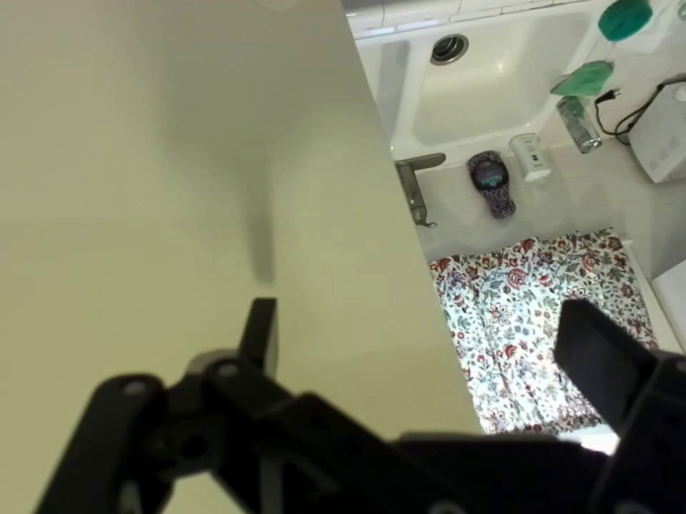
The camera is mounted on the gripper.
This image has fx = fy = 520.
pixel of the floral fabric curtain = (519, 315)
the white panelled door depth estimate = No white panelled door in this image.
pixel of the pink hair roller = Not found.
